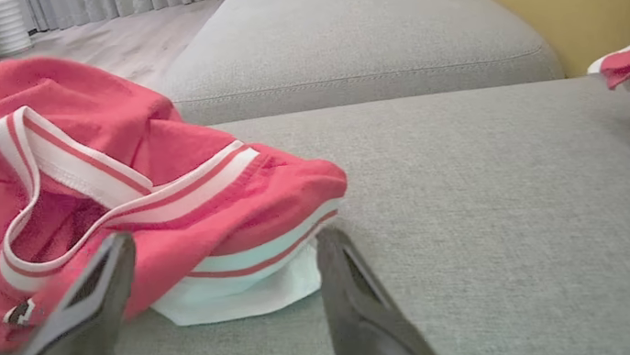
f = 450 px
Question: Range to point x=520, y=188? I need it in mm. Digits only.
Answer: 263

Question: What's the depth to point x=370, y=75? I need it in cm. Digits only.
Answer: 59.3

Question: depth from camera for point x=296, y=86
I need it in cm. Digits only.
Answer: 59.5

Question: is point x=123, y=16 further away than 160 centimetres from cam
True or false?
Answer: True

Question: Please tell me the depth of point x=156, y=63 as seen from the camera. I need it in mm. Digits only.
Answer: 2040

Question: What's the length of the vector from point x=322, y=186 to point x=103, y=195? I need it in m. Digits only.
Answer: 0.099

